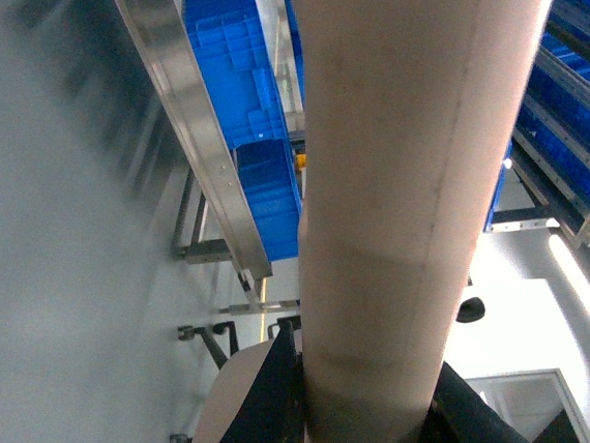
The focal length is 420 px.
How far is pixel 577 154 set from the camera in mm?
1269

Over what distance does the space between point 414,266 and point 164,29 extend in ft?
2.757

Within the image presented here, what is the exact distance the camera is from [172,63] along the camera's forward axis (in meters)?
0.827

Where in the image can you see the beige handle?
(397, 188)

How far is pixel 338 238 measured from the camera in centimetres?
6.1

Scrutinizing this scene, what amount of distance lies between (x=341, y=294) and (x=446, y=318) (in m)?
0.017

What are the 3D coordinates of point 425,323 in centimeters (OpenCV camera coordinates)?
(2.0, 1.5, 6.2)

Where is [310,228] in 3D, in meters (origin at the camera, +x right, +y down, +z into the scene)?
(0.002, 0.001, 0.064)

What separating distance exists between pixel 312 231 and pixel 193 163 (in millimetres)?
980

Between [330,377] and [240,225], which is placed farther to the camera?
[240,225]

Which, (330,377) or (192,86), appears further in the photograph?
(192,86)

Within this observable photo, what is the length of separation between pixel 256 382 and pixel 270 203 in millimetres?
1124

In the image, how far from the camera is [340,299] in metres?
0.063

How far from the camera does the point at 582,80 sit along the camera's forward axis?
1216mm

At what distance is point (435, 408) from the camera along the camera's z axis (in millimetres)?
69

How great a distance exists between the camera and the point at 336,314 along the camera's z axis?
2.50 inches

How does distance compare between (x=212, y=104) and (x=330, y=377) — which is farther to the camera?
(x=212, y=104)

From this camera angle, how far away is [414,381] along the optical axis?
0.216ft
